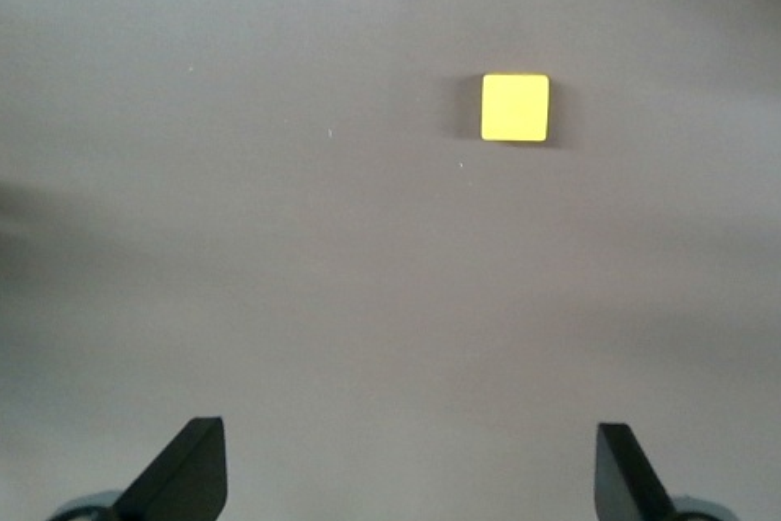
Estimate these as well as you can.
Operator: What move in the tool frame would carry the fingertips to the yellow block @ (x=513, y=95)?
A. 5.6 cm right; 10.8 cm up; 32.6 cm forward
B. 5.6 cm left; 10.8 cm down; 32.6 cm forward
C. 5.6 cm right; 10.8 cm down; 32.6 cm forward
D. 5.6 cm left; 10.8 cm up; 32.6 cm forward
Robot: A.
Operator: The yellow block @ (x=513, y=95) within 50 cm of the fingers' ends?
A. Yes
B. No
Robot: A.
